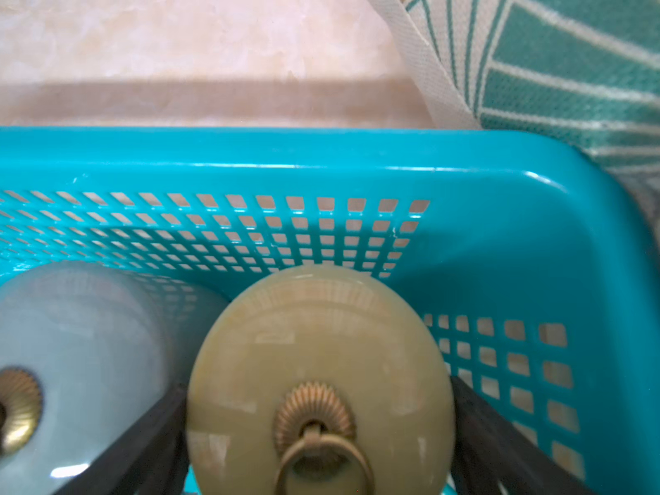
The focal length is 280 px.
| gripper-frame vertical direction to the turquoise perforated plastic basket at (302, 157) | up |
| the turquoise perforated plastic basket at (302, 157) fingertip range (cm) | 7.6 |
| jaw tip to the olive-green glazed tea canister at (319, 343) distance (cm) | 3.1 |
